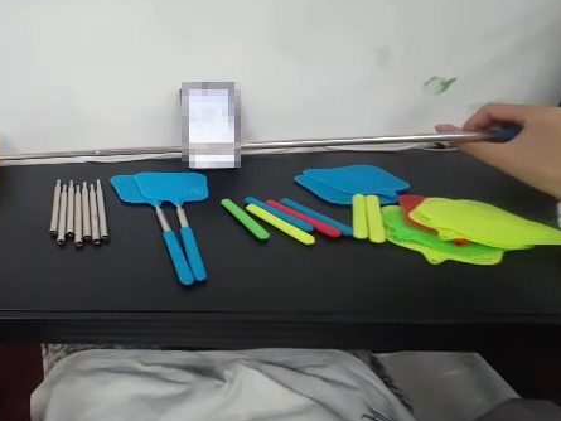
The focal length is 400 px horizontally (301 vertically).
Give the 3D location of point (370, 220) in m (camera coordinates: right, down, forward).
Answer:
(0.087, 0.009, 0.520)

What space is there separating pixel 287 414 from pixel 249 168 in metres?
0.389

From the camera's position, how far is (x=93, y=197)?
0.514 m

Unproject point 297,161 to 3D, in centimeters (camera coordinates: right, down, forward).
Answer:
(2.8, -10.5, 70.4)

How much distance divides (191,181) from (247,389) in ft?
1.050

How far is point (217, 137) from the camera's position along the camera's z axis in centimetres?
61.0

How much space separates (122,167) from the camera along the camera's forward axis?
1.977 feet

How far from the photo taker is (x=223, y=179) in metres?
0.609

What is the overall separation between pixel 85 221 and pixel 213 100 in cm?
30.5

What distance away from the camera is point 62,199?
499 millimetres

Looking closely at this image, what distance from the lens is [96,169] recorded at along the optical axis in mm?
588

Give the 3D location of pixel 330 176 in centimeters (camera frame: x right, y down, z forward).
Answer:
(6.3, -6.5, 63.2)

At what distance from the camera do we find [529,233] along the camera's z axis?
0.540 m

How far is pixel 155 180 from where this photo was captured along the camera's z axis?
1.874 ft

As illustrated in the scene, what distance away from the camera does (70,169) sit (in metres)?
0.583
